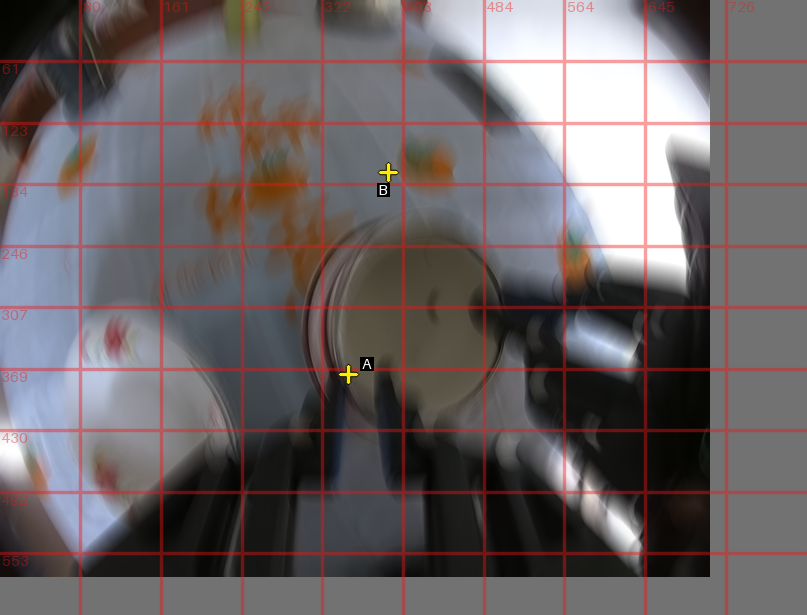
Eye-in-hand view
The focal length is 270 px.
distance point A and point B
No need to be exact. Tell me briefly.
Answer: I'd say 0.20 metres.
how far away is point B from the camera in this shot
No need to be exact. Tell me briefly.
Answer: 0.24 metres, roughly.
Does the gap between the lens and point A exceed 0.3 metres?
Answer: Nope
